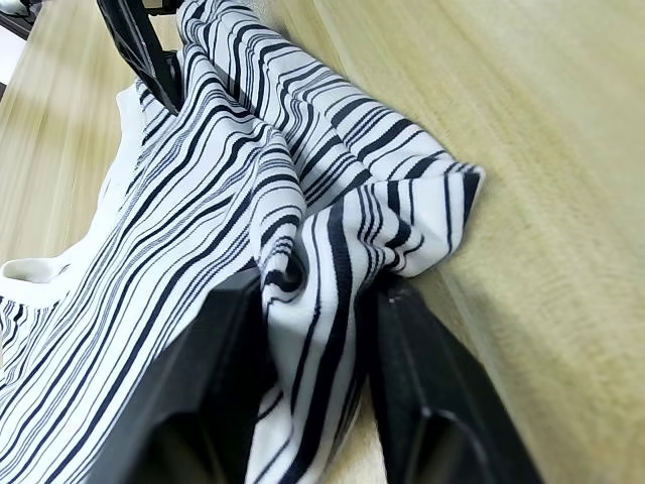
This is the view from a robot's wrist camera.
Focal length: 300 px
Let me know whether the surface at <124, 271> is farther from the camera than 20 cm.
nope
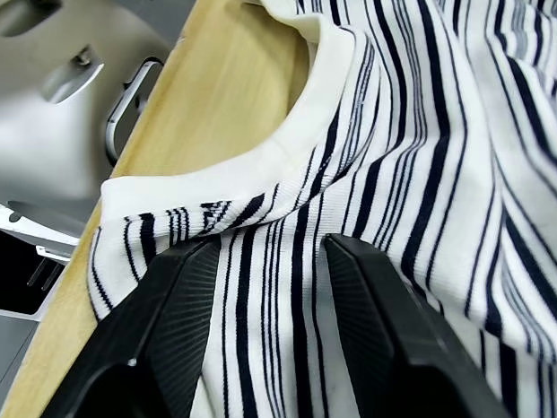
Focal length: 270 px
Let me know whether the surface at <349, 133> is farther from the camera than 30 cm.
nope
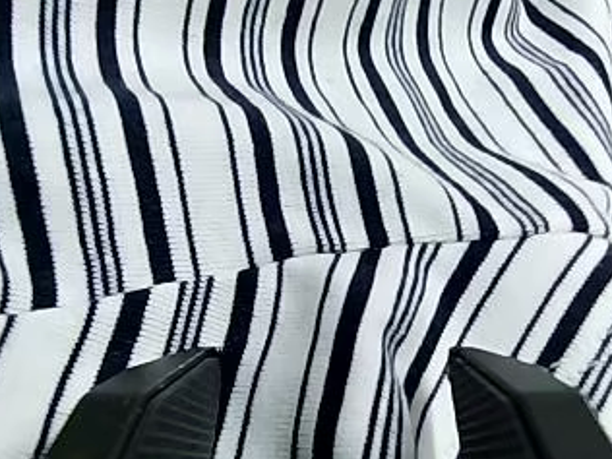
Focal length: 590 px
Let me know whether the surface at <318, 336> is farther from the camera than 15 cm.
nope
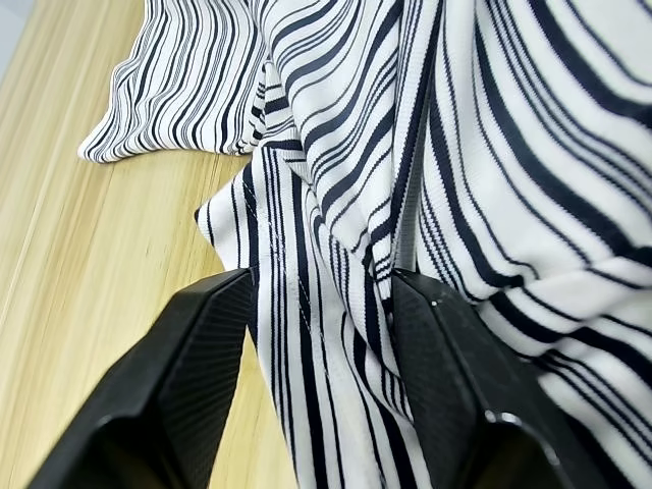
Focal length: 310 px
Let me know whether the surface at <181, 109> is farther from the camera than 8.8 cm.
yep
